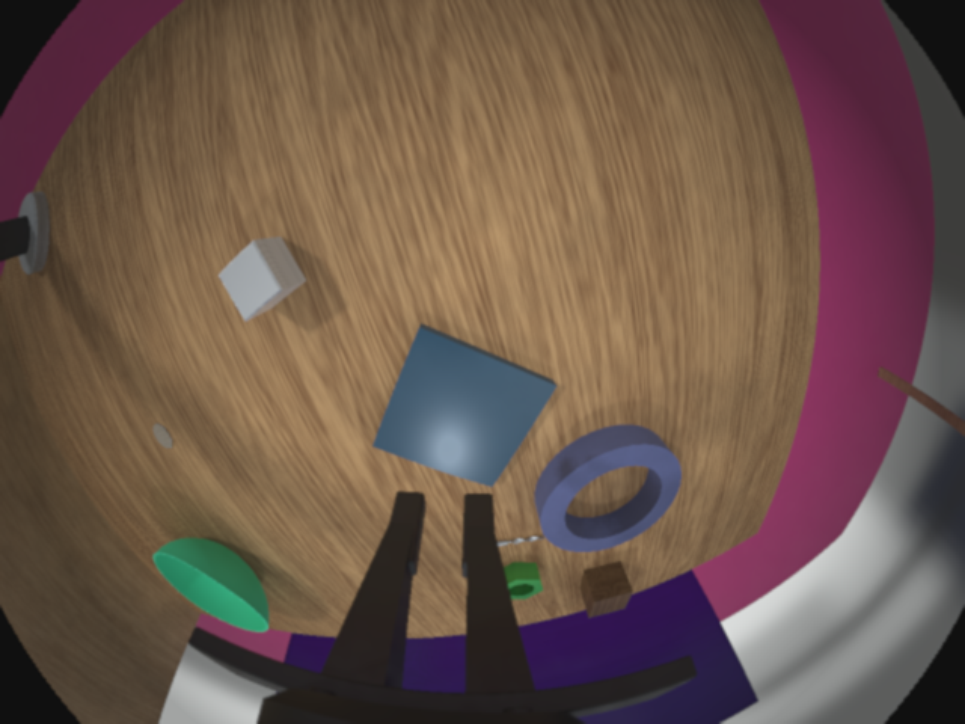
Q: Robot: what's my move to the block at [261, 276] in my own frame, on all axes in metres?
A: The block at [261, 276] is 0.092 metres left, 0.067 metres up and 0.063 metres forward.
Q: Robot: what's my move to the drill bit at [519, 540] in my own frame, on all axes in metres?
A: The drill bit at [519, 540] is 0.044 metres right, 0.151 metres down and 0.089 metres forward.
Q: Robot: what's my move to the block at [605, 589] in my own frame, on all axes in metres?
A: The block at [605, 589] is 0.131 metres right, 0.218 metres down and 0.065 metres forward.
